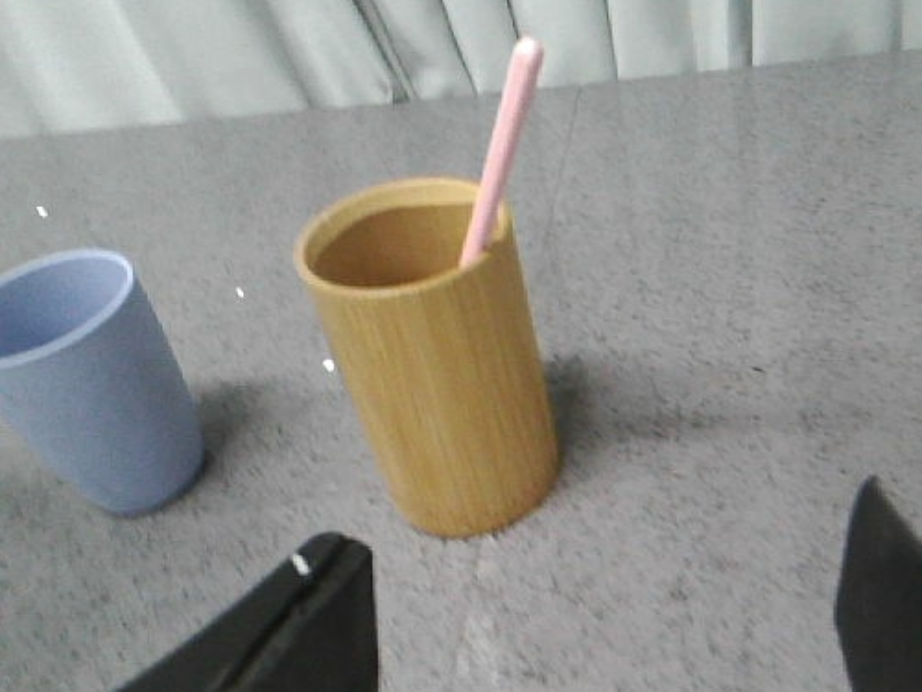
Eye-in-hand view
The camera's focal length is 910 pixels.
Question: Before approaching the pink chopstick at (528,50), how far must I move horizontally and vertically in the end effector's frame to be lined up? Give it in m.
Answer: 0.020 metres left, then 0.057 metres up

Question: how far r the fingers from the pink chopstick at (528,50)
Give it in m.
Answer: 0.185 metres

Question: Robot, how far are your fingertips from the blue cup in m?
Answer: 0.334 metres

